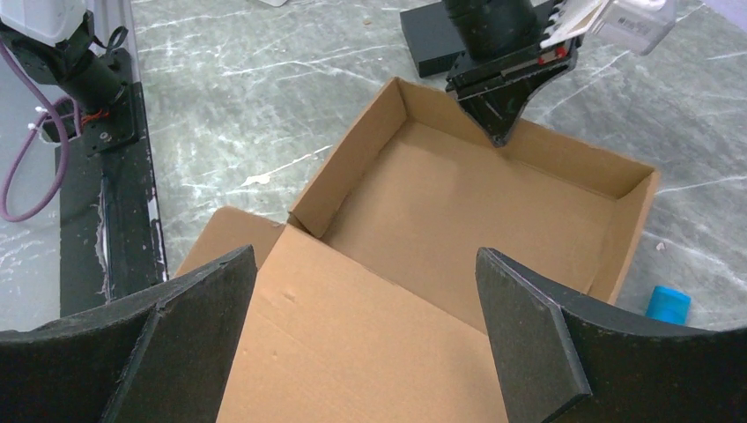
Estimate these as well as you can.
How far must I push the gripper forward so the fingertips line up with the blue cap at pixel <668, 310>? Reply in plain English.
Looks like 5.4 cm.
How far must you still advance to be level with the cardboard at pixel <364, 345>? Reply in plain English.
The cardboard at pixel <364, 345> is 2.4 cm ahead.
